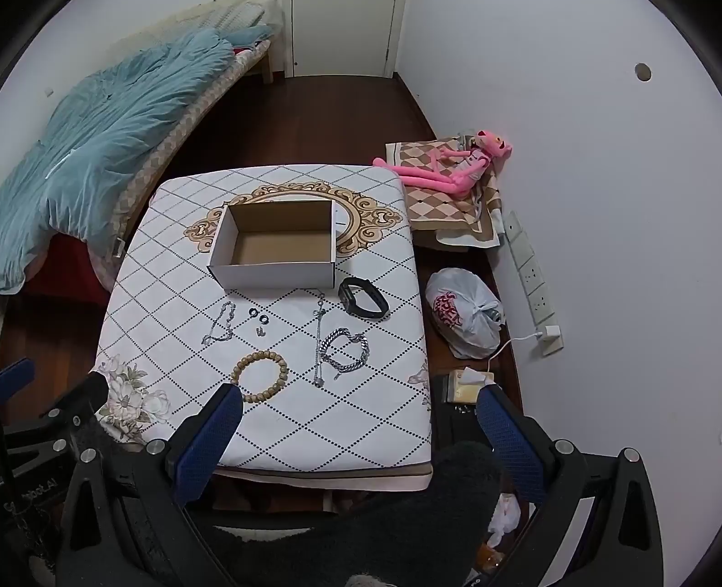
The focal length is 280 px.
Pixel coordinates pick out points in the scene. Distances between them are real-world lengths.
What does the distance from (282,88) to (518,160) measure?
1976 mm

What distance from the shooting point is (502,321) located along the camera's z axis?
74.9 centimetres

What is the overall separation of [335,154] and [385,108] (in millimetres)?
731

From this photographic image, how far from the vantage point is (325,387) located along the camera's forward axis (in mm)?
362

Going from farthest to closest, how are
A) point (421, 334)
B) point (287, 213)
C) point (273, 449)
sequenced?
1. point (287, 213)
2. point (421, 334)
3. point (273, 449)

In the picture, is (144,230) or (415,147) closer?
(144,230)

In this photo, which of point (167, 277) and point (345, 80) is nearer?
point (167, 277)

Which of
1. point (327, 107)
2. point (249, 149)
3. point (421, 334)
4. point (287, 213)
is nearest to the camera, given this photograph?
point (421, 334)

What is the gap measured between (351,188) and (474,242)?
471 mm

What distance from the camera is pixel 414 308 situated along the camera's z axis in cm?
42.8

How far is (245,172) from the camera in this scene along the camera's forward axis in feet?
1.816

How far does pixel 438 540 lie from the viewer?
0.819ft

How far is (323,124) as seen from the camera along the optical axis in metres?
1.470

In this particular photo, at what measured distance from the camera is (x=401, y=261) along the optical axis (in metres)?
0.467

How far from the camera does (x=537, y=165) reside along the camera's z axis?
619mm

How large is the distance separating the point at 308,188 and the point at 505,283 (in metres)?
0.685

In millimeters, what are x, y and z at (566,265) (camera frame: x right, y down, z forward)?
(510, -76, 558)

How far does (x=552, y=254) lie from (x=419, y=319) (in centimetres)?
47.7

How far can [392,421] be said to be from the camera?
13.66 inches

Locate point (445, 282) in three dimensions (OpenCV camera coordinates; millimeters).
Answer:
(267, -37, 864)

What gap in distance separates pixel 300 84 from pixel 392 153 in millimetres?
1566

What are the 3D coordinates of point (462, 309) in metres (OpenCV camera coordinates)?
(0.280, 0.043, 0.738)

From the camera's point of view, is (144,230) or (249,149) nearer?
(144,230)
